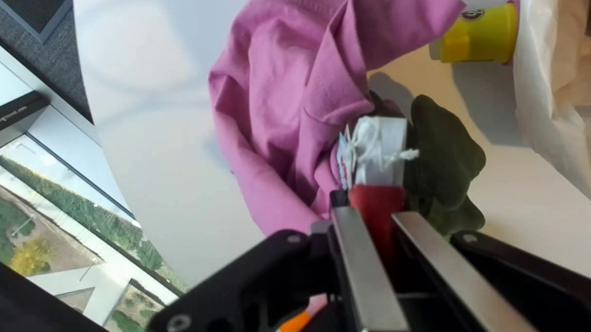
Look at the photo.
The surface at column 455, row 245 to the yellow container seen at column 485, row 36, how far? [inches]
8.4 in
The white bag seen at column 553, row 86 to the surface at column 39, row 199, how far? [inches]
67.3 in
The surface at column 493, row 185 to the surface at column 173, row 315, how far? [inches]
15.3 in
The surface at column 241, row 298 to the surface at column 565, row 98, how far? [inches]
9.5 in
Do you think the surface at column 493, row 185 or the white bag seen at column 553, row 86 is closer to the camera?
the white bag seen at column 553, row 86
What's the distance from my viewpoint to the surface at column 455, row 245? [inches]
4.9 in
What depth would a depth sensor at the camera report for the yellow container seen at column 485, row 36? [inches]
10.7 in
